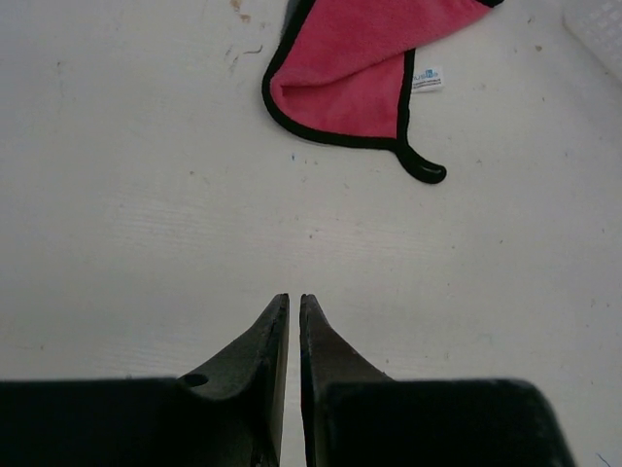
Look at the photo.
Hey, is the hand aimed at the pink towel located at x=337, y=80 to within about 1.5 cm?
No.

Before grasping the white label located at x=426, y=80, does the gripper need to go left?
No.

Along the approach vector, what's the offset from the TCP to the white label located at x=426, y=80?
23 cm.

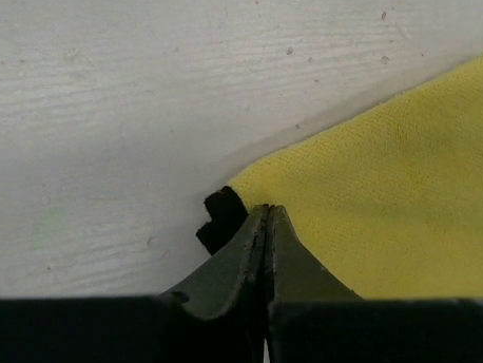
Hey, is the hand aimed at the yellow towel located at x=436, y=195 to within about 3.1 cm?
No.

